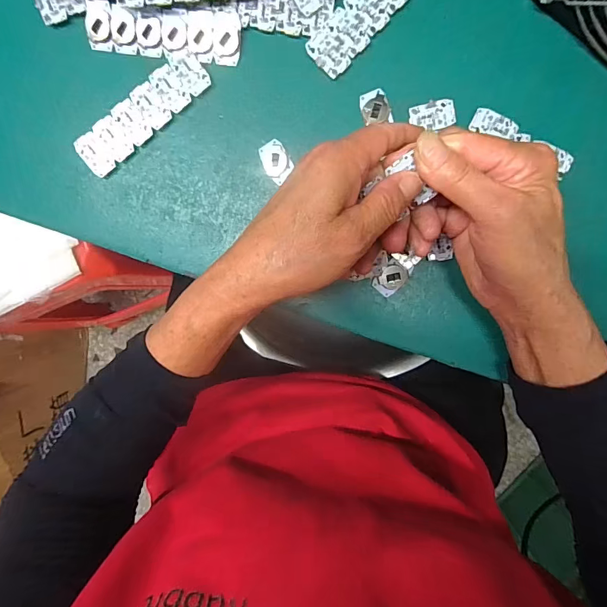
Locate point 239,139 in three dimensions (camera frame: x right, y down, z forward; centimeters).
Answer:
(-4.5, -11.7, 28.3)

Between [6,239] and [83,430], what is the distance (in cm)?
44.4

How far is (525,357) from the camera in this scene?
0.801 feet

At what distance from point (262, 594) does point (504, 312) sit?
0.198 metres

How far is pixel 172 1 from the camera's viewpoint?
257 millimetres

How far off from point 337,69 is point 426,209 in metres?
0.119

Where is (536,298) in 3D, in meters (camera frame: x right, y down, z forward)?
(0.121, -0.002, 0.206)

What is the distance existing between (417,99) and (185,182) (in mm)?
172

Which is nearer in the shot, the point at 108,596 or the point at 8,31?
the point at 108,596

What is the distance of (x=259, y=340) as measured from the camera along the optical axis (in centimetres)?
52.2

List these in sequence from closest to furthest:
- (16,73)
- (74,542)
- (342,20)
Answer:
(74,542), (342,20), (16,73)

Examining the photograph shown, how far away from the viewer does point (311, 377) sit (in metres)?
0.422

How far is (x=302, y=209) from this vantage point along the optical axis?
0.190 metres

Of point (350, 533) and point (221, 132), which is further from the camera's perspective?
point (221, 132)

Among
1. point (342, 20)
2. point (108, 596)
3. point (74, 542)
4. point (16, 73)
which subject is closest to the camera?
point (108, 596)

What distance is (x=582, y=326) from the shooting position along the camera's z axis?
0.694 feet

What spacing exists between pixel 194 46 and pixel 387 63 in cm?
13.2

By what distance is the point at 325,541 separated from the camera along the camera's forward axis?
22.3cm

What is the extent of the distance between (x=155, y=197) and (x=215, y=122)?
6.9 cm

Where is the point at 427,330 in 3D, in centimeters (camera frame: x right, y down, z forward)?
(9.0, 2.0, 28.9)

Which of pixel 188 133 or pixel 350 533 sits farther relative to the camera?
pixel 188 133

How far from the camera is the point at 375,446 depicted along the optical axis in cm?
32.1

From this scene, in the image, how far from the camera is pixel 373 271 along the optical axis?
281mm
